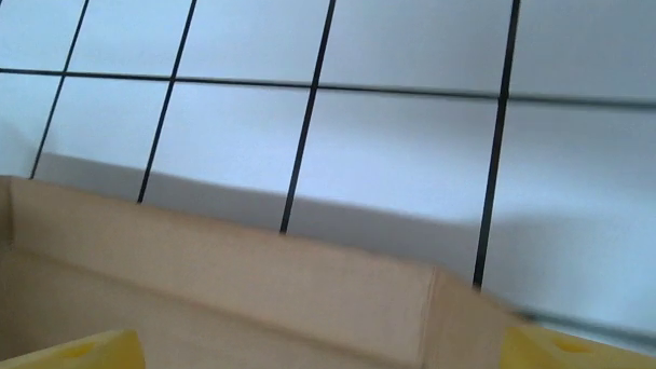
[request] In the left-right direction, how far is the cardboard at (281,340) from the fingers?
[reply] Maybe 1.7 centimetres left.
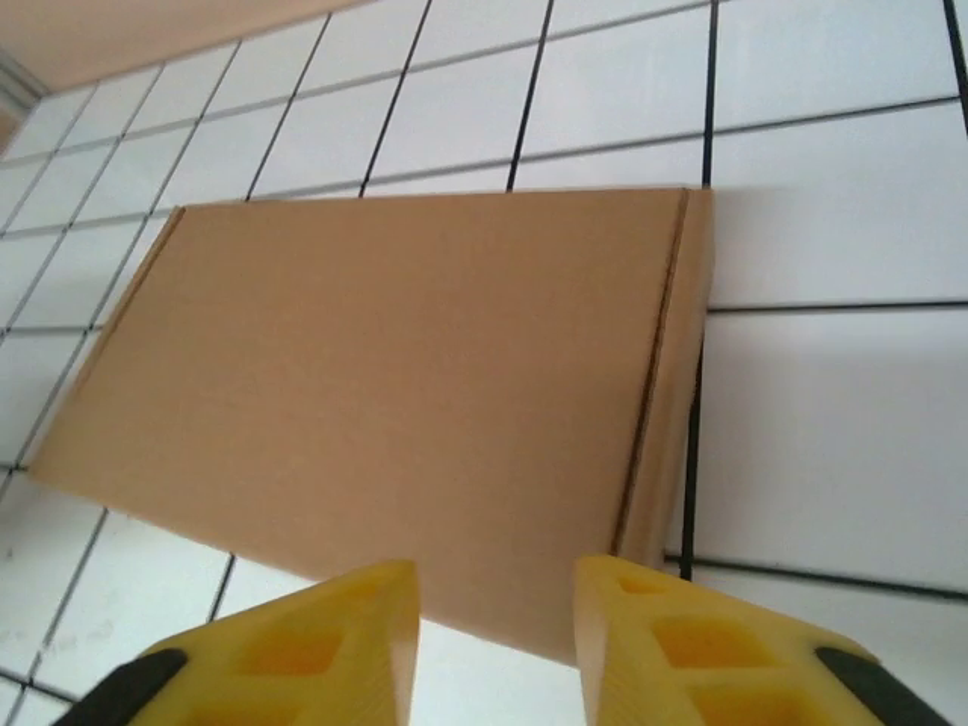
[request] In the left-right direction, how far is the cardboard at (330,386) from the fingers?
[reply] Maybe 6.3 centimetres left.
